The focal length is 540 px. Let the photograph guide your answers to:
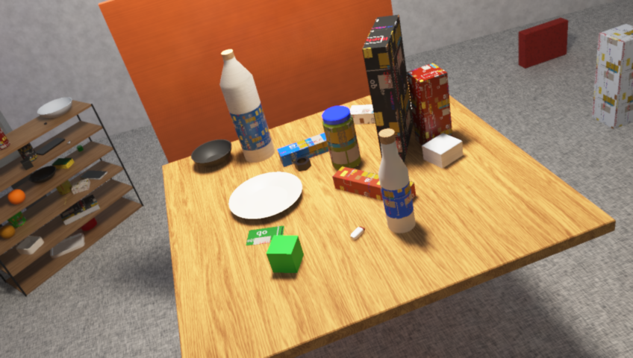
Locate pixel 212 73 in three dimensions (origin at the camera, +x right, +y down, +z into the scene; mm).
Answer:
(-338, -343, 1745)

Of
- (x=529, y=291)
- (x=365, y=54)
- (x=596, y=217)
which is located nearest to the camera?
(x=596, y=217)

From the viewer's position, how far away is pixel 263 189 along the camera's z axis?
4.519 feet

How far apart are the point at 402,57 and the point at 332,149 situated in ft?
0.952

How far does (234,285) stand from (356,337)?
42.68 inches

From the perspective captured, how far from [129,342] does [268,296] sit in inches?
59.05

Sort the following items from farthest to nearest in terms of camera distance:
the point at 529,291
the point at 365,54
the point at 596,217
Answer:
the point at 529,291 → the point at 365,54 → the point at 596,217

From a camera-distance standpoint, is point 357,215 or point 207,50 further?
point 207,50

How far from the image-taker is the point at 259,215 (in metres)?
1.270

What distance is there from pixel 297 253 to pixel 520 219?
1.509 feet

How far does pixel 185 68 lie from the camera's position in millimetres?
1712

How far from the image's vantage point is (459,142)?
129.0 centimetres

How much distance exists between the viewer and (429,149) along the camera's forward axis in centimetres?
129.5

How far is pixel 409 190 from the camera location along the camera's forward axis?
1.092m

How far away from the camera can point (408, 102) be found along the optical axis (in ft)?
4.659

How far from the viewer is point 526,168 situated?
1224mm

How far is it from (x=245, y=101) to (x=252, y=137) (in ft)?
0.355

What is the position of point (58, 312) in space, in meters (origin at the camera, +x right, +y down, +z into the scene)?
(-1.230, 0.636, 2.567)

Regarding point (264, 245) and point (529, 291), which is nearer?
point (264, 245)

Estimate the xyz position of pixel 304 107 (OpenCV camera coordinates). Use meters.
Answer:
(-0.044, -0.252, 1.902)

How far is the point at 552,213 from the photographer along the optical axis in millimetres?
1088

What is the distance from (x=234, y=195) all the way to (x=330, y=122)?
1.001ft
